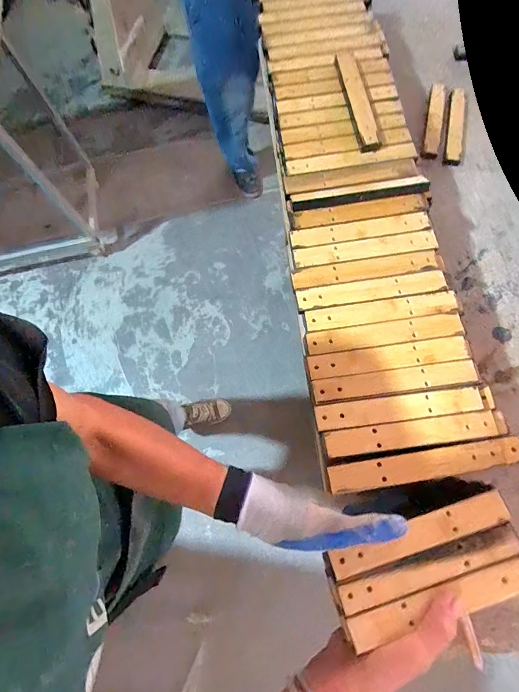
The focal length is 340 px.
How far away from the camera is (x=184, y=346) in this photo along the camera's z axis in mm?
1467

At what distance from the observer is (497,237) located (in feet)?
1.967

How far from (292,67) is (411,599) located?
2.361ft

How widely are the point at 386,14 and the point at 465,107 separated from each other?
267 mm

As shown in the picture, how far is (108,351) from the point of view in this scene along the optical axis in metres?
1.555

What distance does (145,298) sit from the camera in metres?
1.590

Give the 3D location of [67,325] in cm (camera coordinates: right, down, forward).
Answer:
(-93.4, -9.8, 164.4)

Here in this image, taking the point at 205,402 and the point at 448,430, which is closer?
the point at 448,430

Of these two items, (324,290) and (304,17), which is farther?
(304,17)

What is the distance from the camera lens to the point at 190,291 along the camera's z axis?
61.83 inches

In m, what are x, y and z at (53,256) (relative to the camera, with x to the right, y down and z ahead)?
(-1.018, -0.442, 1.671)

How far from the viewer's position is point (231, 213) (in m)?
1.660

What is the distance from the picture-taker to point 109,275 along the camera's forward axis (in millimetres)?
1644

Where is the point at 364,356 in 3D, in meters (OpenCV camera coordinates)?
(0.122, 0.013, 0.393)

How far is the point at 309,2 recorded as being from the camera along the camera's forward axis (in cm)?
59.2

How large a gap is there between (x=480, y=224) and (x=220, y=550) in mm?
1262

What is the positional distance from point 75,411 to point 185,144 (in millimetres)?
1919

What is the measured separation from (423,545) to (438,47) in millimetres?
998

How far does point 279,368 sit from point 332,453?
105.6 centimetres

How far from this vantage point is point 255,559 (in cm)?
119.7

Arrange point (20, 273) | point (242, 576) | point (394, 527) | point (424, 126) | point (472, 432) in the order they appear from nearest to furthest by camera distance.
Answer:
1. point (394, 527)
2. point (472, 432)
3. point (424, 126)
4. point (242, 576)
5. point (20, 273)

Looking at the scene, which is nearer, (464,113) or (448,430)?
(448,430)

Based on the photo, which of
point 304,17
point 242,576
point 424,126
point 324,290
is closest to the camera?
point 324,290
